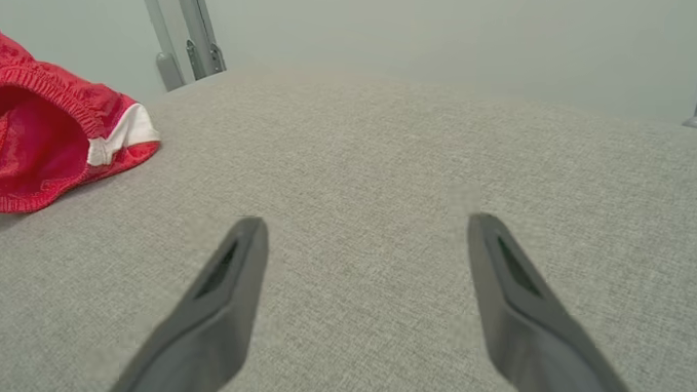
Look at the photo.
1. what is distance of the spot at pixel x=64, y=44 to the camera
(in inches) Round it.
40 inches
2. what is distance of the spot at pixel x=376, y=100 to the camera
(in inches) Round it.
18 inches
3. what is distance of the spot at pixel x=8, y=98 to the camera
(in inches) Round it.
15 inches
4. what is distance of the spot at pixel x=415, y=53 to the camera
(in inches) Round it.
34 inches
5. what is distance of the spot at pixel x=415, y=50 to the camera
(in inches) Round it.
34 inches
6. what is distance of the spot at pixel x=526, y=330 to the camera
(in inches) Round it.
3 inches
